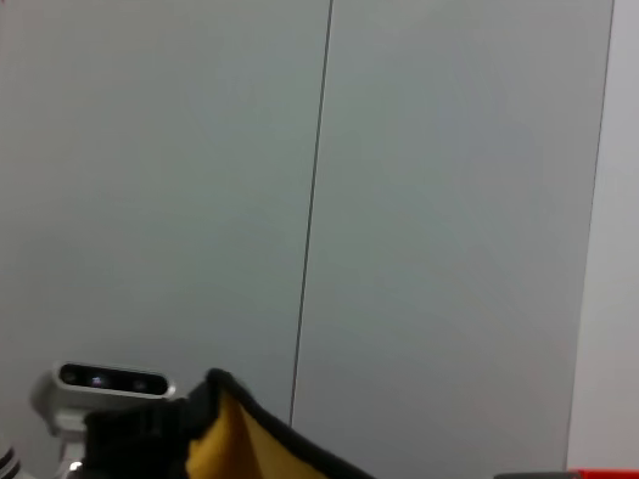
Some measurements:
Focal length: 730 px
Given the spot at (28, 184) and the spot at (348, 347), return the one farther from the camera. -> spot at (348, 347)
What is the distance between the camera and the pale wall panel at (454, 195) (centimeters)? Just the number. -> 93.2
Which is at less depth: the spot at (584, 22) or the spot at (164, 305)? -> spot at (164, 305)
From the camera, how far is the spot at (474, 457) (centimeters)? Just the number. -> 94.3
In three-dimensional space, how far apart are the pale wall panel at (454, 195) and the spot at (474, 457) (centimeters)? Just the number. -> 33.5
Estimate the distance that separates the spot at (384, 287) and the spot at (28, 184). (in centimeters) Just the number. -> 41.7
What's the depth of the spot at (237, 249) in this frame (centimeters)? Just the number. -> 82.5
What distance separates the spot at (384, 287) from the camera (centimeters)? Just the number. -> 89.5
